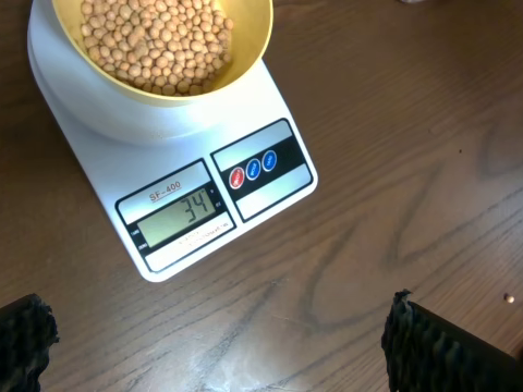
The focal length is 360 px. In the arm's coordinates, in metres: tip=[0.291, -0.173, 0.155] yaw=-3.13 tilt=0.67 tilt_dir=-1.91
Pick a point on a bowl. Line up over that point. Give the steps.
Bowl: at (258, 27)
Spot straight below the gripper: (160, 281)
Gap right in the picture ≈ 0.045 m
Gap up in the picture ≈ 0.151 m
Picture right, in the arm's axes = (cos(yaw), sin(yaw)) = (cos(-3.13), sin(-3.13)) = (-1.000, -0.012)
Picture up, in the arm's axes = (-sin(yaw), cos(yaw)) = (0.012, -1.000)
Move = gap right * picture right + gap up * picture up = 0.045 * (-1.000, -0.012) + 0.151 * (0.012, -1.000) = (-0.043, -0.152) m
Target = tip + move = (0.291, -0.173) + (-0.043, -0.152) = (0.248, -0.325) m
Distance to move = sqrt((-0.043)^2 + (-0.152)^2) = 0.158 m
Lined up before moving (within 0.02 m)? 0.158 >= 0.02, so no
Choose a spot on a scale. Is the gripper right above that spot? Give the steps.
Scale: at (198, 168)
Spot straight below the gripper: (160, 281)
Gap right in the picture ≈ 0.022 m
Gap up in the picture ≈ 0.077 m
Picture right, in the arm's axes = (cos(yaw), sin(yaw)) = (cos(-3.13), sin(-3.13)) = (-1.000, -0.012)
Picture up, in the arm's axes = (-sin(yaw), cos(yaw)) = (0.012, -1.000)
Move = gap right * picture right + gap up * picture up = 0.022 * (-1.000, -0.012) + 0.077 * (0.012, -1.000) = (-0.021, -0.077) m
Target = tip + move = (0.291, -0.173) + (-0.021, -0.077) = (0.270, -0.250) m
Distance to move = sqrt((-0.021)^2 + (-0.077)^2) = 0.080 m
Lined up (within 0.02 m)? 0.080 >= 0.02, so no
